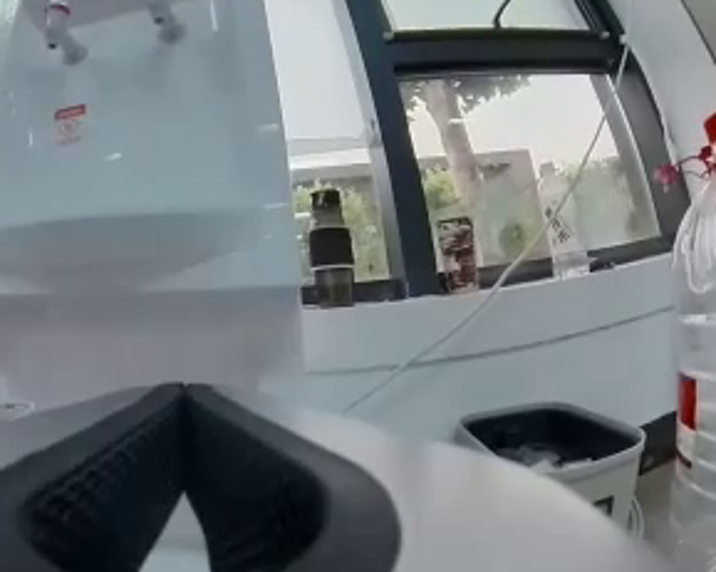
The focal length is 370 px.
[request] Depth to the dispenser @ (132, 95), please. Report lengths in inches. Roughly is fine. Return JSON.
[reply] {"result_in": 10}
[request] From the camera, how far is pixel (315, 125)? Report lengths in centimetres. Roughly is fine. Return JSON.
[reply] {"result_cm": 92}
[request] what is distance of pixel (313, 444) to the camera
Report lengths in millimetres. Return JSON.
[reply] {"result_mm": 85}
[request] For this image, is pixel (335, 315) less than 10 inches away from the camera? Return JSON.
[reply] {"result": false}
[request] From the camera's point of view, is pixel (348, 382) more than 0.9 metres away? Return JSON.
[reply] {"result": false}
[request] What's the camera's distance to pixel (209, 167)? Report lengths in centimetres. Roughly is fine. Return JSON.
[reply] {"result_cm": 26}
